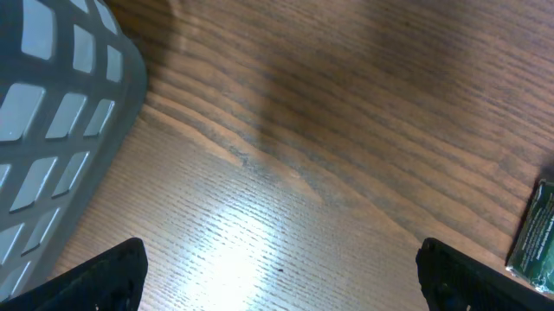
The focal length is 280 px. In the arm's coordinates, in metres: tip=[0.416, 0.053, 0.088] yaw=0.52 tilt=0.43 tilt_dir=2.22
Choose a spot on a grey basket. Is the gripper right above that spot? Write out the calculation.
Grey basket: pixel (74, 72)
Where the gripper would land: (287, 200)
Offset right in the picture ≈ -0.090 m
Offset up in the picture ≈ 0.069 m
Picture right, in the arm's axes = (cos(yaw), sin(yaw)) = (cos(0.52), sin(0.52)) = (0.868, 0.497)
Picture up, in the arm's axes = (-sin(yaw), cos(yaw)) = (-0.497, 0.868)
Move = offset right * picture right + offset up * picture up = -0.090 * (0.868, 0.497) + 0.069 * (-0.497, 0.868) = (-0.112, 0.015) m
Target = tip + move = (0.416, 0.053) + (-0.112, 0.015) = (0.304, 0.068) m
Distance to move = sqrt((-0.112)^2 + 0.015^2) = 0.113 m
Lined up (within 0.02 m)? 0.113 >= 0.02, so no
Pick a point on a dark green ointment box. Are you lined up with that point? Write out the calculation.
Dark green ointment box: pixel (530, 266)
Where the gripper would land: (287, 200)
Offset right in the picture ≈ 0.151 m
Offset up in the picture ≈ -0.036 m
Picture right, in the arm's axes = (cos(yaw), sin(yaw)) = (cos(0.52), sin(0.52)) = (0.868, 0.497)
Picture up, in the arm's axes = (-sin(yaw), cos(yaw)) = (-0.497, 0.868)
Move = offset right * picture right + offset up * picture up = 0.151 * (0.868, 0.497) + (-0.036) * (-0.497, 0.868) = (0.149, 0.044) m
Target = tip + move = (0.416, 0.053) + (0.149, 0.044) = (0.565, 0.097) m
Distance to move = sqrt(0.149^2 + 0.044^2) = 0.155 m
Lined up (within 0.02 m)? 0.155 >= 0.02, so no
